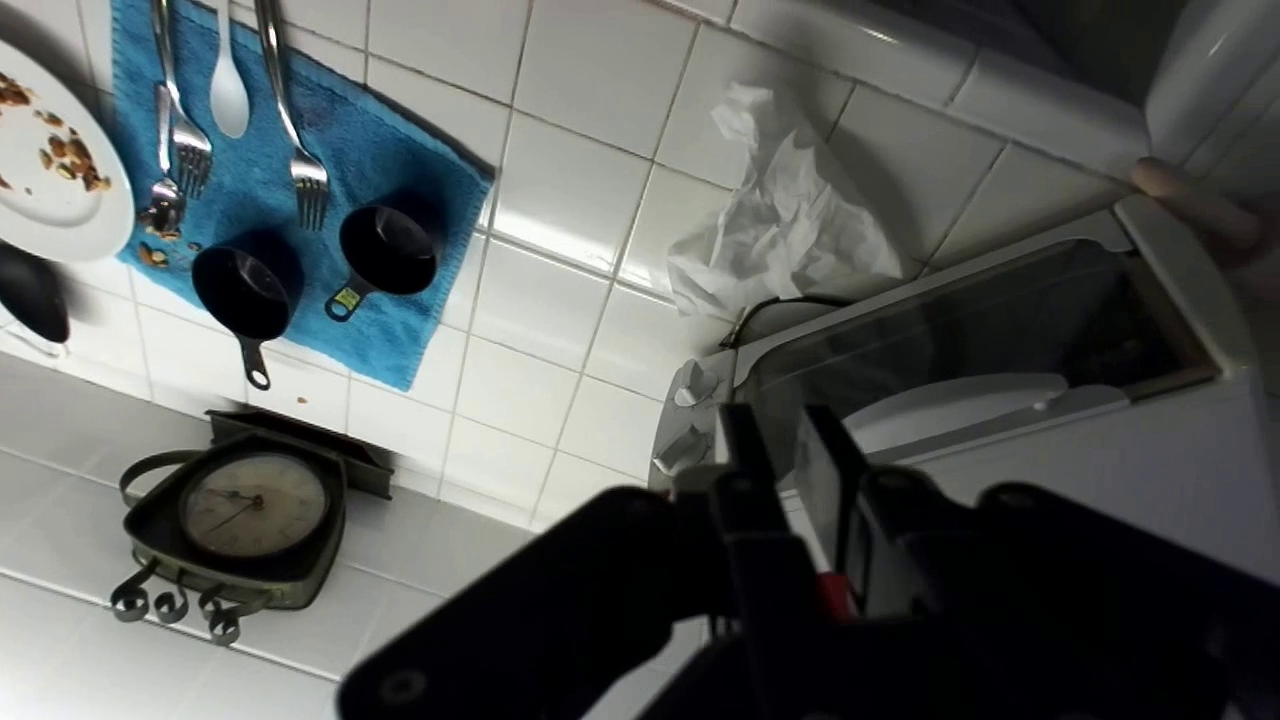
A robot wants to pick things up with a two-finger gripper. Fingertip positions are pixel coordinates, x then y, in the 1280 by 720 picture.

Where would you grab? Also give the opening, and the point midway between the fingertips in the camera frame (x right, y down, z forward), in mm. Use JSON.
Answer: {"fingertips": [[381, 170], [472, 249]], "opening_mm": 90, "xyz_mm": [-172, -122, 584]}

